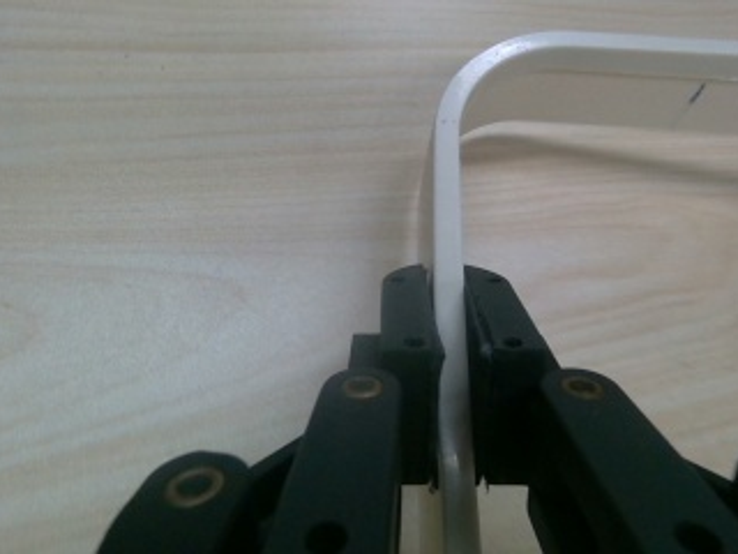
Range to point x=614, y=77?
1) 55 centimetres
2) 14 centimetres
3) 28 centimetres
2
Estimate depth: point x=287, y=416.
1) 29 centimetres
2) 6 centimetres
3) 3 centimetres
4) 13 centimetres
4
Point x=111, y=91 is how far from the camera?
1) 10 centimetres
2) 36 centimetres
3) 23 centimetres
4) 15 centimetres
4
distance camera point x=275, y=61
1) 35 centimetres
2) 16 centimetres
2
